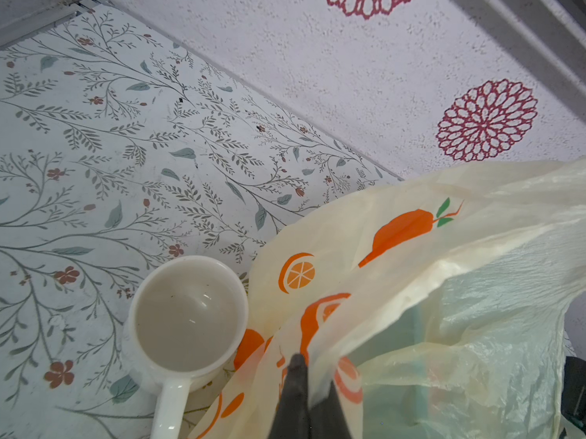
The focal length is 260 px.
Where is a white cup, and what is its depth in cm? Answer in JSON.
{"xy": [185, 326], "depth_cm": 25.3}
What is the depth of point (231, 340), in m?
0.205
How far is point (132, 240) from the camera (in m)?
0.274
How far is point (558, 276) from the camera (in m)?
0.173
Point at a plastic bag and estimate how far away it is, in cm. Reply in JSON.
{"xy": [482, 336], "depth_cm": 20.8}
